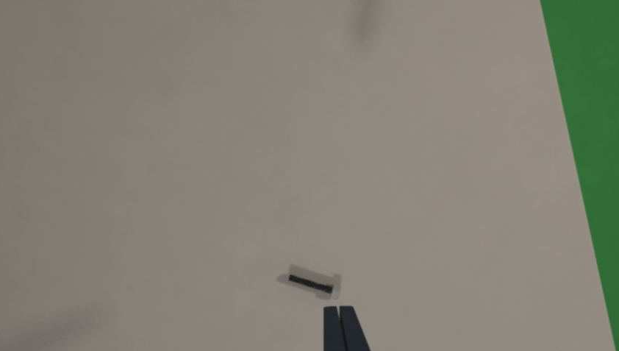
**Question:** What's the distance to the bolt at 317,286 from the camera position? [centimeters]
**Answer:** 23.9 cm

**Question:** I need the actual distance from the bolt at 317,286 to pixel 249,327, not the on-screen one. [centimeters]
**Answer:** 5.2 cm

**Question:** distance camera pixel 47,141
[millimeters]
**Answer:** 251 mm

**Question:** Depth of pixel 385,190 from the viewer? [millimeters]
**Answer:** 238 mm

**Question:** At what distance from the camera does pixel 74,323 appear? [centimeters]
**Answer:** 25.7 cm

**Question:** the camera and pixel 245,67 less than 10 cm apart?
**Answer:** no

